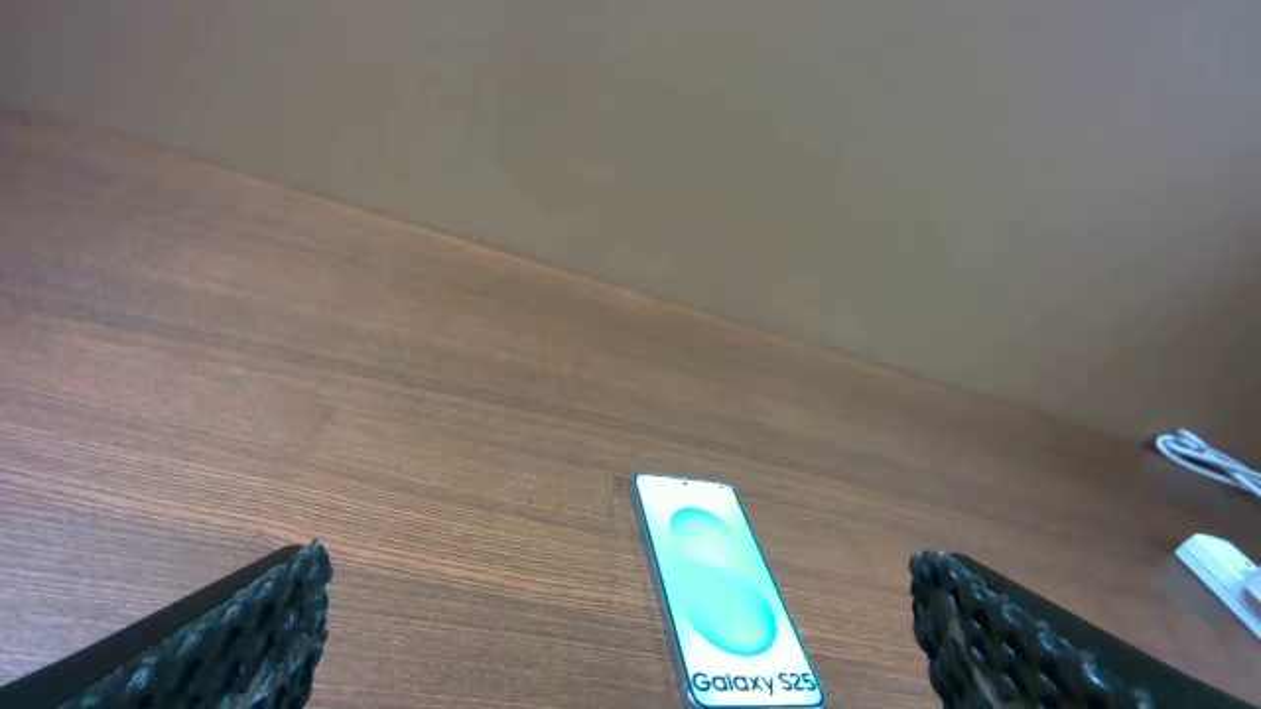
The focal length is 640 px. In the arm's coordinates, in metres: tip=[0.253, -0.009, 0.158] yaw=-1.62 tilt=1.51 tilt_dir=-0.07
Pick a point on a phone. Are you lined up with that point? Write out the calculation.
Phone: at (741, 656)
Where the gripper would land, going straight down: below the image
Error right in the image ≈ 0.115 m
Error up in the image ≈ 0.125 m
Image right, in the arm's axes = (cos(yaw), sin(yaw)) = (cos(-1.62), sin(-1.62)) = (-0.049, -0.999)
Image up, in the arm's axes = (-sin(yaw), cos(yaw)) = (0.999, -0.049)
Move = error right * image right + error up * image up = 0.115 * (-0.049, -0.999) + 0.125 * (0.999, -0.049) = (0.119, -0.121) m
Goal = tip + move = (0.253, -0.009) + (0.119, -0.121) = (0.372, -0.130) m
Distance to move = sqrt(0.119^2 + (-0.121)^2) = 0.170 m
Lined up (within 0.02 m)? 0.170 >= 0.02, so no
